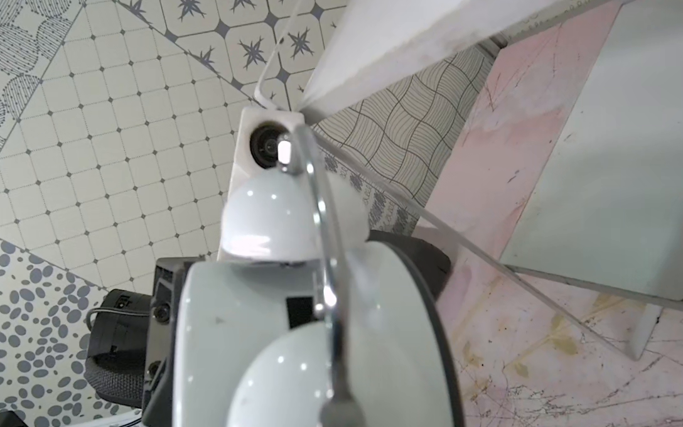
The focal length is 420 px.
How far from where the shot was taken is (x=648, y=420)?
0.324m

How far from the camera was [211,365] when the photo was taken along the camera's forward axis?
0.074m

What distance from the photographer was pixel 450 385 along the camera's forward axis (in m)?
0.076

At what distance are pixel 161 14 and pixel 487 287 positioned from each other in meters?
0.576

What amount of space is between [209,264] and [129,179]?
594mm

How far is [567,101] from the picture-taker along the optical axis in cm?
58.2

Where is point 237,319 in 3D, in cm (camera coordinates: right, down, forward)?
(-2.1, 2.0, 8.1)

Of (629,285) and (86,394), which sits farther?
(86,394)

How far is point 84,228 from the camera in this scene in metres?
0.588

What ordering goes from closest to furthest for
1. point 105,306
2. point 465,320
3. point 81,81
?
point 105,306 → point 465,320 → point 81,81

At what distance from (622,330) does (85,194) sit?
65.8 centimetres

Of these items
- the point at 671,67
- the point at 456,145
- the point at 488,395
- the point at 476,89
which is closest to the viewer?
the point at 671,67

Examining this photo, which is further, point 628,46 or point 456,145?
point 456,145

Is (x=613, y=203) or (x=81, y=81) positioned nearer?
(x=613, y=203)

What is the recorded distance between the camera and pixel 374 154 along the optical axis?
76.2 centimetres

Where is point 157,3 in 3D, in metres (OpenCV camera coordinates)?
(-0.269, -0.281, 0.625)

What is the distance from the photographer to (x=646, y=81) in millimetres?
277

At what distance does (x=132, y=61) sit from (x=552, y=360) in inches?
25.15

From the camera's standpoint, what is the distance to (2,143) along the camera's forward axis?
549 millimetres

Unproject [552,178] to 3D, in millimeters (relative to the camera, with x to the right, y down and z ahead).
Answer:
(140, -20, 297)

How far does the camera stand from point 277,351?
71 millimetres

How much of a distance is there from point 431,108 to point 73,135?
1.932 feet

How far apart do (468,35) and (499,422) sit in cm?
41.0
